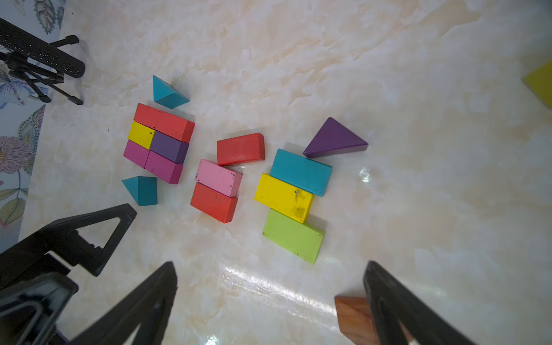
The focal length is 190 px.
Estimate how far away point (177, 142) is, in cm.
27.7
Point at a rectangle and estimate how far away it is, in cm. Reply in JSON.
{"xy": [282, 197], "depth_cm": 20.6}
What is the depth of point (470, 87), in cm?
16.6
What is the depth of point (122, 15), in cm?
39.4
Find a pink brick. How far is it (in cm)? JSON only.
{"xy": [221, 178], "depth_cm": 24.1}
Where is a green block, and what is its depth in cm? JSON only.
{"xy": [297, 237], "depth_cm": 19.6}
